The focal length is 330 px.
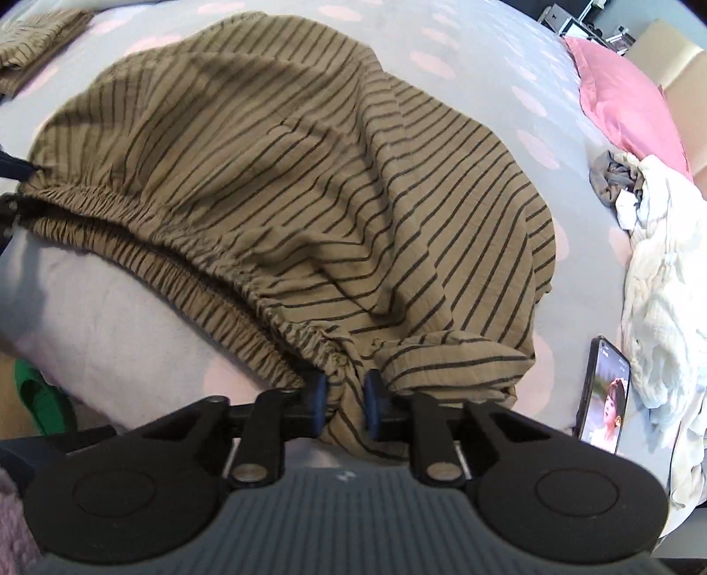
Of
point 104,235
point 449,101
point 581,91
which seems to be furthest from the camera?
point 581,91

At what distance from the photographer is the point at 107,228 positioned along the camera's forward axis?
16.8 cm

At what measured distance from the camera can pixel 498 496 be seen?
1.86 inches

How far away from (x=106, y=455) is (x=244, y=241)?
131mm

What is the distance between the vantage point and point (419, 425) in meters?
0.076

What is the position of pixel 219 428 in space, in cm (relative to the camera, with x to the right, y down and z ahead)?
(-3.4, 3.4, 7.7)

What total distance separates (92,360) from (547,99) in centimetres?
70.3

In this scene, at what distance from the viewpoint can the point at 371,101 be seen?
0.745ft

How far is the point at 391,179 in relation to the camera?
0.632ft

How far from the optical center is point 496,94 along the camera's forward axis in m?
0.367

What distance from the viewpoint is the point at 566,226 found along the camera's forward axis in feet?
0.958

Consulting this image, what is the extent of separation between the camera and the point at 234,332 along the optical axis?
0.505 ft

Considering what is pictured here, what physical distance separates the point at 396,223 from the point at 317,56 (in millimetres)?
200

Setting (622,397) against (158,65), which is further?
(622,397)

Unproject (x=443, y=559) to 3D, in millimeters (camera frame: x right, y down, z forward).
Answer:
(14, 38, 35)

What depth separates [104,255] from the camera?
0.170 m

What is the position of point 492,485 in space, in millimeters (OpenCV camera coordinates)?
(27, 35, 51)

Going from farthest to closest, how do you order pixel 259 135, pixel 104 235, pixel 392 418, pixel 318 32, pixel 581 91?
pixel 581 91, pixel 318 32, pixel 259 135, pixel 104 235, pixel 392 418

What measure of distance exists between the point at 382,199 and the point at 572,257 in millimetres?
220

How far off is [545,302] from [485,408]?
8.12 inches

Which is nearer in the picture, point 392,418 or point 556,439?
point 556,439

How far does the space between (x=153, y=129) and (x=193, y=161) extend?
4.4 centimetres
